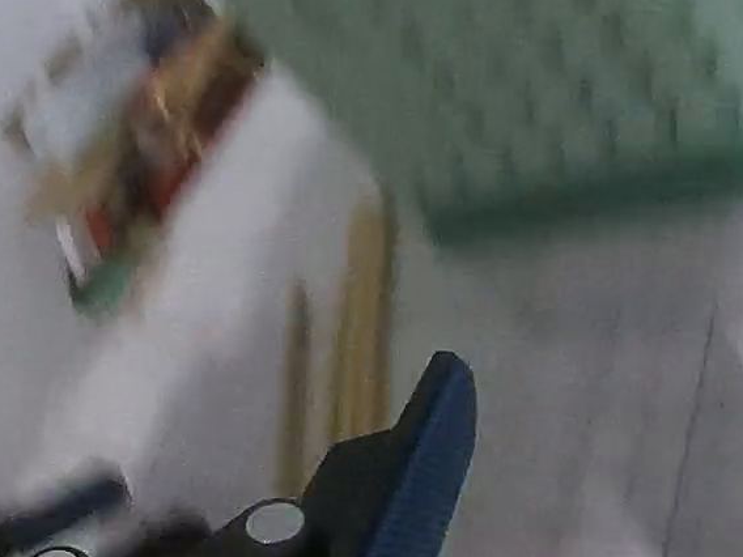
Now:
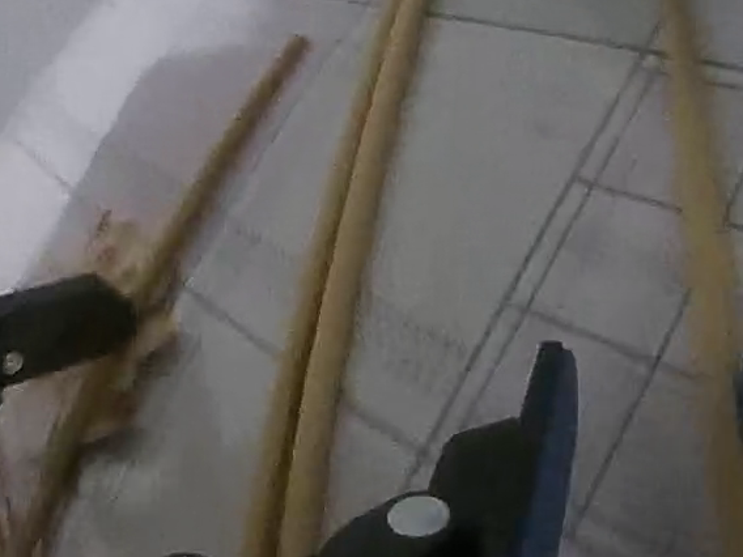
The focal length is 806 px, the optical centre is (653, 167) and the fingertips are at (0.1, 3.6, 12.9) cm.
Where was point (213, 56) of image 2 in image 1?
[212, 394]
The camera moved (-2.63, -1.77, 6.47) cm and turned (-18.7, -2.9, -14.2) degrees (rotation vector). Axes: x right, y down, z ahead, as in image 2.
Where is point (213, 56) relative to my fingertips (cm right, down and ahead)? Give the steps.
Same point in image 1: (212, 394)
Lens distortion: too large to triangulate
Depth ≈ 24.9 cm
Right of the camera ≈ -15.3 cm
Down from the camera ≈ -3.8 cm
From the fingertips = (right, down, depth) − fingertips = (-15.3, -3.8, 24.9) − (0.1, 3.6, 12.9) = (-15.4, -7.4, 12.0) cm
Between the fingers? no
